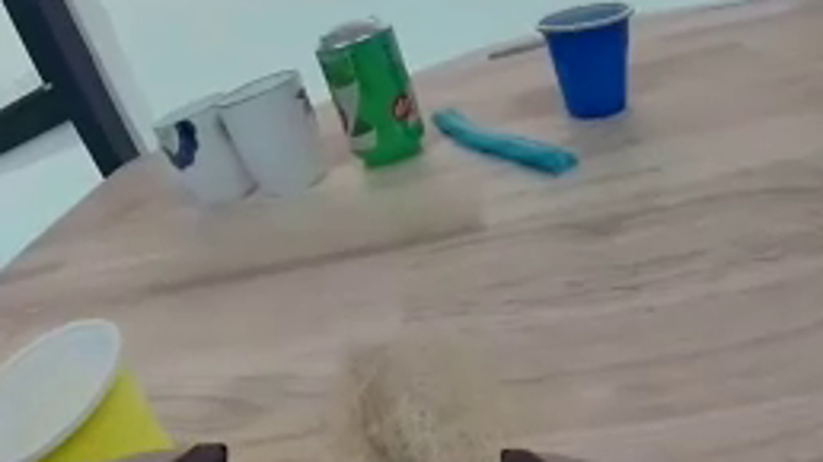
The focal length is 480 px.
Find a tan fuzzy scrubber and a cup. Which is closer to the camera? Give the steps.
Tan fuzzy scrubber: at (419, 428), depth ≈ 17.6 cm
Cup: at (269, 116), depth ≈ 38.0 cm
Compare the depths: 17.6 < 38.0
Closer to the camera: tan fuzzy scrubber
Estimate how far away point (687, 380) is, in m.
0.149
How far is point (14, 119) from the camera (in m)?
1.099
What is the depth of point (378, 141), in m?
0.380
